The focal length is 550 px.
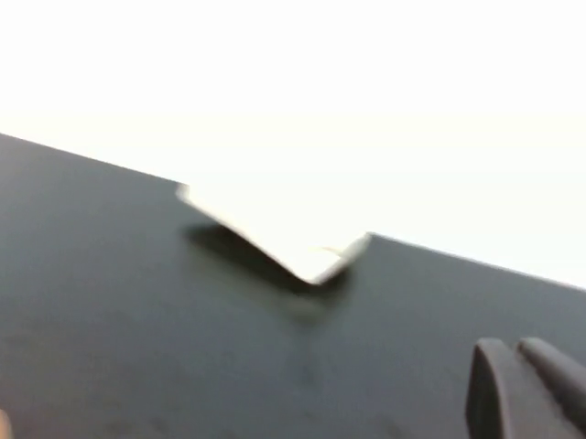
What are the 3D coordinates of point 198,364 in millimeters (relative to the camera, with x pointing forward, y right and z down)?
(374, -59, 94)

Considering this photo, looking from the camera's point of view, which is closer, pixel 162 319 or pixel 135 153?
pixel 162 319

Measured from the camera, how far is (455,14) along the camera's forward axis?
488mm

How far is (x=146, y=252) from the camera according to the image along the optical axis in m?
0.46

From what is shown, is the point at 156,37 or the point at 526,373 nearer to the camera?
the point at 526,373

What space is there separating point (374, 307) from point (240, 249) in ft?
0.42

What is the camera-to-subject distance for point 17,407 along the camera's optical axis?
0.32 metres

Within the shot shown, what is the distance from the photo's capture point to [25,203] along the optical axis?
491mm

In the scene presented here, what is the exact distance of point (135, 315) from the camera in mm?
401

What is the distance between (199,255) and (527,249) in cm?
32.2

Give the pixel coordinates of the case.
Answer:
(275, 229)

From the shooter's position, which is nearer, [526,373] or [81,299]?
[526,373]

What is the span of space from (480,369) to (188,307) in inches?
13.00

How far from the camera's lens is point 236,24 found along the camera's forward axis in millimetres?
568

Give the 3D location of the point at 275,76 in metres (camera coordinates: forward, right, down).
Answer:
(0.574, -0.010, -0.156)

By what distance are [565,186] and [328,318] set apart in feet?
0.86

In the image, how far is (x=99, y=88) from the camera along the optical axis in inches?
25.92

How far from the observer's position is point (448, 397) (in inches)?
15.44
